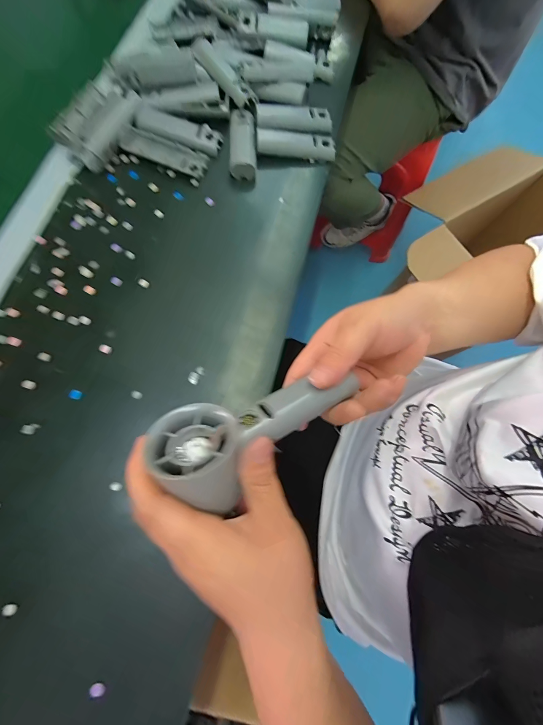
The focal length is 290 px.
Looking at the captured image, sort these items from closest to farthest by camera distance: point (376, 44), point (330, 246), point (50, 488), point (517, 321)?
point (50, 488), point (517, 321), point (376, 44), point (330, 246)

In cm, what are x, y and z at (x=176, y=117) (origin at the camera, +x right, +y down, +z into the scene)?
(-12.4, -32.0, 37.9)

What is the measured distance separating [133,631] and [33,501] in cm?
25.6

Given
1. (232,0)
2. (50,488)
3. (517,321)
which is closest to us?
(50,488)

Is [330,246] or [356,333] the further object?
[330,246]

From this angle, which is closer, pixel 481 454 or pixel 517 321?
pixel 481 454

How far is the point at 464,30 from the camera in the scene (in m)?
0.620

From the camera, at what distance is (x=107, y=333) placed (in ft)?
0.997

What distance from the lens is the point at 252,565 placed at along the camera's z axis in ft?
0.533

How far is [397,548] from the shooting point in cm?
27.4

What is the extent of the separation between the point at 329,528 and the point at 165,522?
30.2cm

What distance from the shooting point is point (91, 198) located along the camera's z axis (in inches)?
13.80

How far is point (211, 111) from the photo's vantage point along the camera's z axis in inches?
15.15

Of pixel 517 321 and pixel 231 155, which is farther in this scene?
pixel 231 155

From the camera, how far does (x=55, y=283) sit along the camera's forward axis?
314 mm

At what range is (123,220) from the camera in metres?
0.343

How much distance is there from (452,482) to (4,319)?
0.470 metres

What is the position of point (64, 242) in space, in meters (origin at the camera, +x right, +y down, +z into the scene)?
(-0.236, -0.137, 0.331)

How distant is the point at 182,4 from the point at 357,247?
947 mm

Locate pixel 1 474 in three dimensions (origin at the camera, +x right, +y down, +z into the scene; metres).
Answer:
(-0.243, 0.100, 0.261)

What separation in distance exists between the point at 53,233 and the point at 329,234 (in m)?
1.000

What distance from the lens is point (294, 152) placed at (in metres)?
0.388

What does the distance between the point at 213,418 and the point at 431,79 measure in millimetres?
942
